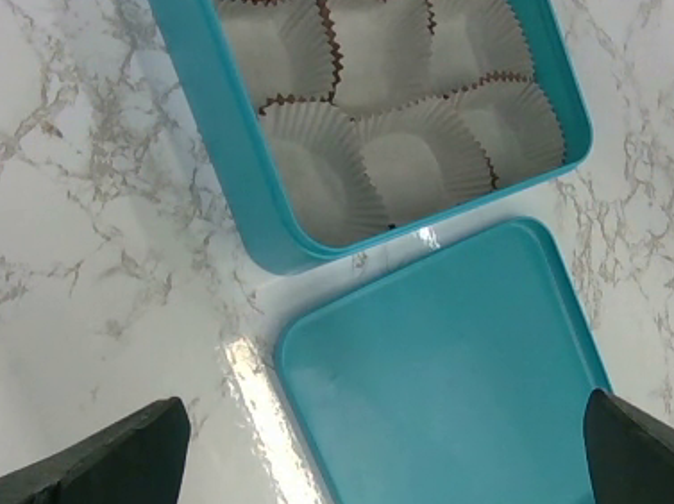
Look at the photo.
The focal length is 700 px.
Operator: Which side of the frame should the arm head for if it wants to avoid the marble: right or left?
Robot: right
Operator: Relative to the marble, does the gripper go toward or away from it when sliding slightly right in the camera's view?
Robot: away from
